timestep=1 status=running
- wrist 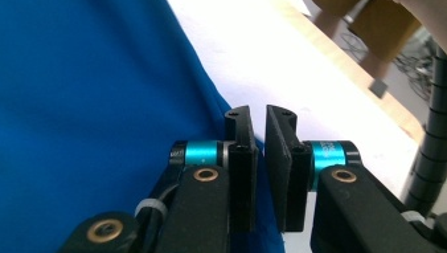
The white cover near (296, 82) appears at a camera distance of 26.5 centimetres.
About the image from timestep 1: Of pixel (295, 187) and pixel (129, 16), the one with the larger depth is pixel (129, 16).
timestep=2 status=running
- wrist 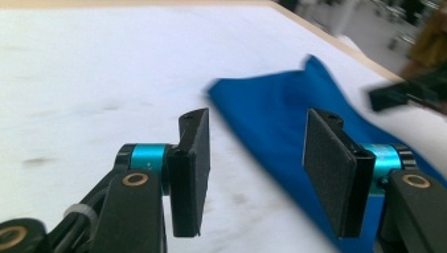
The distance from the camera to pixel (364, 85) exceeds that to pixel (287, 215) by 23.9 centimetres.
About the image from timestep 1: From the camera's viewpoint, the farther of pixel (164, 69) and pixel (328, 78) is pixel (328, 78).
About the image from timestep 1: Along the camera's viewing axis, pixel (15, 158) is 11.2 centimetres out.
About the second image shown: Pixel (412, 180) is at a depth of 7.0 centimetres.
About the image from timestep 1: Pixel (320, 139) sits 22.6 centimetres from the camera.
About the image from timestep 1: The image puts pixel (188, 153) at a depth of 9.4 centimetres.
